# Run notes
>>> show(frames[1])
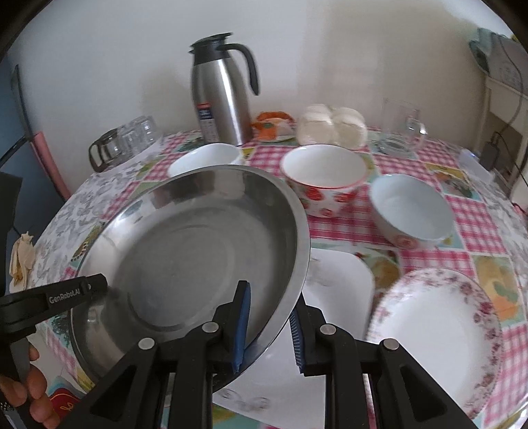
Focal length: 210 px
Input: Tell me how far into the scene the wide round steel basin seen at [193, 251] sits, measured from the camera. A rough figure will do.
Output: 180mm.
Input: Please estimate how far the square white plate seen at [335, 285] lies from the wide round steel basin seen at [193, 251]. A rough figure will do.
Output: 134mm.
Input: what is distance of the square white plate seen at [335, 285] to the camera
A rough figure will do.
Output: 181mm.
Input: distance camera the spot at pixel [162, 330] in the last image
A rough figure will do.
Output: 128mm.
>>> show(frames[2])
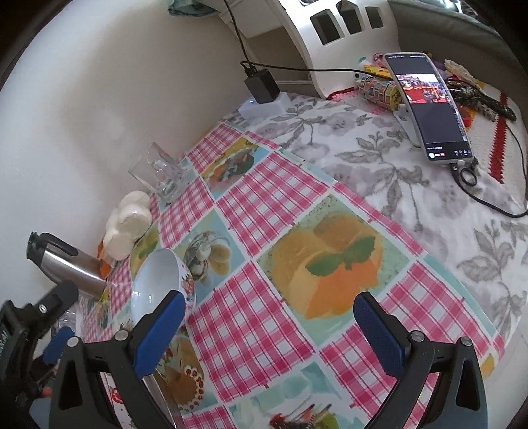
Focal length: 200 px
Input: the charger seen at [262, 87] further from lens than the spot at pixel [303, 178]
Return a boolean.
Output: True
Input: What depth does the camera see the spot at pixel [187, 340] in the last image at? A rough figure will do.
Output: 218mm.
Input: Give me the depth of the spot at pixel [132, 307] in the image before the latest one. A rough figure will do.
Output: 147mm.
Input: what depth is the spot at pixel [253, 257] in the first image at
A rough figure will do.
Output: 161mm.
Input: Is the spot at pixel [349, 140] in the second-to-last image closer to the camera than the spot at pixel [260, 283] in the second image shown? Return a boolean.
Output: False
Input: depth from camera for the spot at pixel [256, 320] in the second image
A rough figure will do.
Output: 192mm.
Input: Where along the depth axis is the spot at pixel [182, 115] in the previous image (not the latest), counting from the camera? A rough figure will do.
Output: 624mm.
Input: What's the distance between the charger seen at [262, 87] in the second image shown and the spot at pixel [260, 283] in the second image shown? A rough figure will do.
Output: 347mm.
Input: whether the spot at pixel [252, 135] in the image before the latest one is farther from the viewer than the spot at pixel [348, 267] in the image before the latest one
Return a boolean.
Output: True
